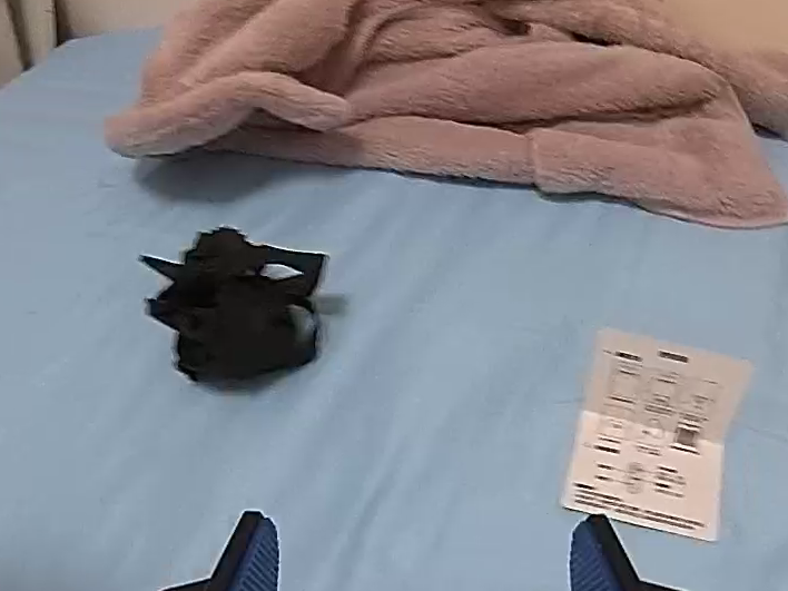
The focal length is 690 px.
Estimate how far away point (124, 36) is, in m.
0.914
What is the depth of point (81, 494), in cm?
37.5
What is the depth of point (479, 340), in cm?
43.8
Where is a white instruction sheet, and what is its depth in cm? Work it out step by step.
Pixel: (661, 403)
Edges: (637, 525), (677, 347)
Apparent span = √((677 − 637)² + (525 − 347)²) = 182 px
Physical span ≈ 9.9 cm
Depth = focal length × physical span ÷ apparent span = 690 × 9.9 ÷ 182 = 37.5 cm
